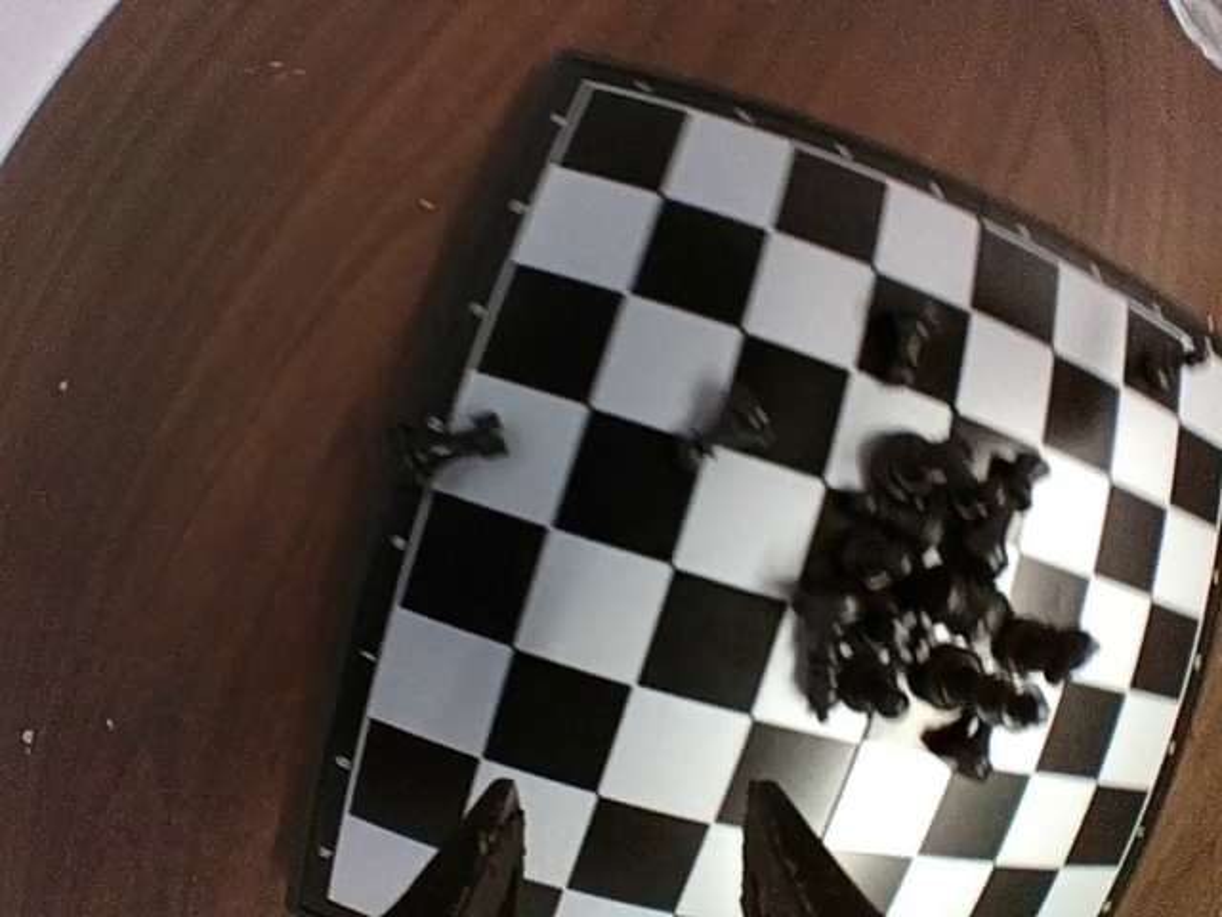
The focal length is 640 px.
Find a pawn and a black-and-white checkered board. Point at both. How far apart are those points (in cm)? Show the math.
Pawn: at (426, 449), depth ≈ 14.8 cm
Black-and-white checkered board: at (587, 644), depth ≈ 15.6 cm
Gap across the image ≈ 6.1 cm
Depth gap = 15.6 - 14.8 = 0.8 cm
Distance = √(gap across the image² + depth gap²) = √(6.1² + 0.8²) = 6.2 cm
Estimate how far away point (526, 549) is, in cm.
15.7
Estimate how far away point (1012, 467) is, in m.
0.159
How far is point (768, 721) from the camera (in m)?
0.156
